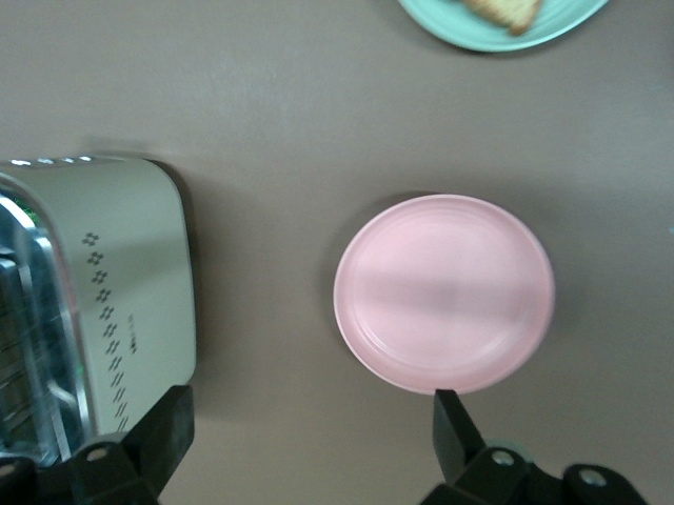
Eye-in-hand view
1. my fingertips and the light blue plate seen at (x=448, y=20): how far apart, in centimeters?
approximately 31.6 cm
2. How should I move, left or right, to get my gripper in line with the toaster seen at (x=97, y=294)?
left
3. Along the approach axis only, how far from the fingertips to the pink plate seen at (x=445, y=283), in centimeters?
approximately 23.2 cm
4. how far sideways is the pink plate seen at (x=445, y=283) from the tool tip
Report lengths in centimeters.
right by 11.2 cm
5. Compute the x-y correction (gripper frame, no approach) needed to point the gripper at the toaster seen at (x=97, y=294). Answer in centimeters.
left by 15.2 cm, up by 2.8 cm
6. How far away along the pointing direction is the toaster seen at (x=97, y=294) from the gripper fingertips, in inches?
approximately 4.3 in
